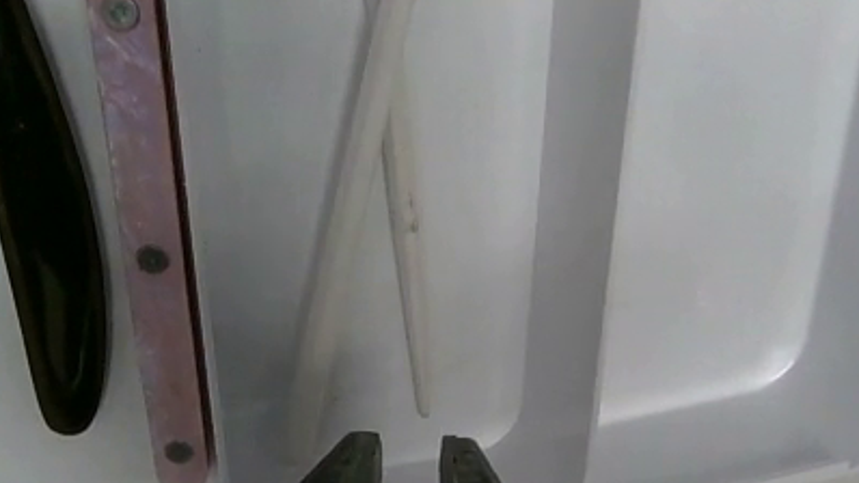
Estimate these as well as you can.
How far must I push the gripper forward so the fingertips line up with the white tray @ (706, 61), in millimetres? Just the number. 99
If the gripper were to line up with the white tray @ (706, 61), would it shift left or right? right
